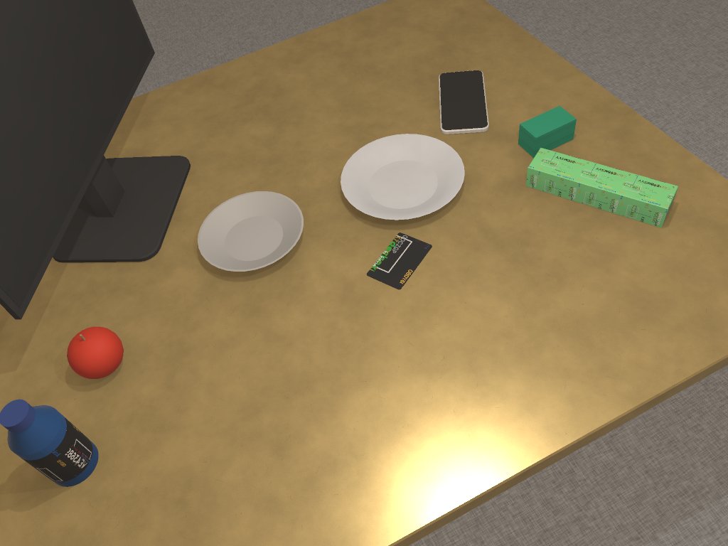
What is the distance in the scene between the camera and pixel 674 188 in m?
0.835

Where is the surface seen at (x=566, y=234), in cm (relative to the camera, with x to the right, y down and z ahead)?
(27.0, -5.1, 85.8)

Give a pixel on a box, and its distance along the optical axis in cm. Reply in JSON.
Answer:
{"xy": [601, 187], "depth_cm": 85.3}

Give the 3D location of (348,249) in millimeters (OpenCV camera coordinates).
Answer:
(-21, -32, 890)

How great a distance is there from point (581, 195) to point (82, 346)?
26.52 inches

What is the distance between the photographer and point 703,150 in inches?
75.73

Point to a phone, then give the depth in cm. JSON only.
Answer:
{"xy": [463, 102], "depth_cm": 104.5}

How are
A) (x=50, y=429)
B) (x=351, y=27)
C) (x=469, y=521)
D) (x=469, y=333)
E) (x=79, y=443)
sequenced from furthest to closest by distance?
(x=469, y=521), (x=351, y=27), (x=469, y=333), (x=79, y=443), (x=50, y=429)

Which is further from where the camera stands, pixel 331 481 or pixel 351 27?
pixel 351 27

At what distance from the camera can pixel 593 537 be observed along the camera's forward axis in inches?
50.98

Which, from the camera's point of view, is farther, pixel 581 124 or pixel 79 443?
pixel 581 124

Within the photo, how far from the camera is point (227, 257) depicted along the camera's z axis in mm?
899

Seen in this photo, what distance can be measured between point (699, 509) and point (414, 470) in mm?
920

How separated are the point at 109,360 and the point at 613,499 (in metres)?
1.062

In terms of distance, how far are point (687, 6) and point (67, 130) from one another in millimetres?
2367

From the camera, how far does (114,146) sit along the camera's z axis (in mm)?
1104

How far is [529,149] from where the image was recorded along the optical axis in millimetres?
955

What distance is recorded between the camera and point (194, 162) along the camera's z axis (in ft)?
3.444

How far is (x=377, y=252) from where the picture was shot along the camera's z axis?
0.880 m
